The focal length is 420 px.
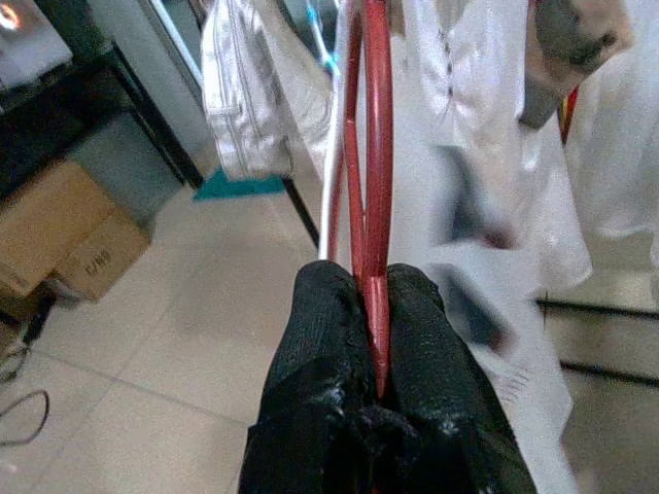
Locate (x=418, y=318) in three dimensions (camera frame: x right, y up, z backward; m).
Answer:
(0.016, -0.013, -0.072)

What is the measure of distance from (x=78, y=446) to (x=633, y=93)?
1326 mm

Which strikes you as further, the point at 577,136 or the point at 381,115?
the point at 577,136

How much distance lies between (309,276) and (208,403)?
1.01 meters

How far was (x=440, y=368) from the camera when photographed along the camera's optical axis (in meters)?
0.06

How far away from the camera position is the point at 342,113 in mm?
147

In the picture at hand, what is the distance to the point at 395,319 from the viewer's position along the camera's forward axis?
0.07 m

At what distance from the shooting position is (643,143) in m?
0.45

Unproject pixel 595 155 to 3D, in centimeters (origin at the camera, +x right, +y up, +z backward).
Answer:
(33.1, 10.5, -51.5)

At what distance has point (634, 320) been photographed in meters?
0.81

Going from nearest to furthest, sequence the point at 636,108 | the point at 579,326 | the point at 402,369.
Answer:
1. the point at 402,369
2. the point at 636,108
3. the point at 579,326

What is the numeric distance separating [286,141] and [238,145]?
0.261 ft

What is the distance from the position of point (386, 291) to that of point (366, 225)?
0.50 inches

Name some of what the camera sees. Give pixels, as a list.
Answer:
- red hanger (371,175)

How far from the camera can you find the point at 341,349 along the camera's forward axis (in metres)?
0.06

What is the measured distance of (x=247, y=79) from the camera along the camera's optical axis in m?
0.56

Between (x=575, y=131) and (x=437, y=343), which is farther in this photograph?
(x=575, y=131)

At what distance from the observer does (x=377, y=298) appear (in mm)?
75
